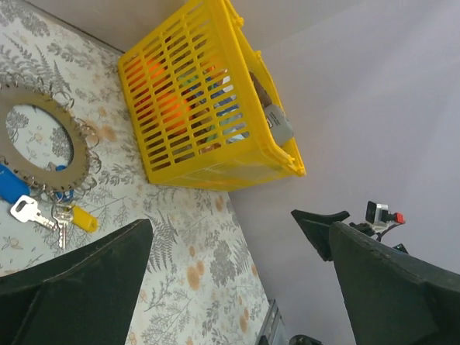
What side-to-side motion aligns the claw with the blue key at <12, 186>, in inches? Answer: Estimate: 9.1 in left.
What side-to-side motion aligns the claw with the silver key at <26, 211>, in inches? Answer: Estimate: 8.9 in left.
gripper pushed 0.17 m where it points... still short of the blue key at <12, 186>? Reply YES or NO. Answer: NO
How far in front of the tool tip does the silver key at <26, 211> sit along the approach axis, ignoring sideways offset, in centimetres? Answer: About 10.1 cm along the axis.
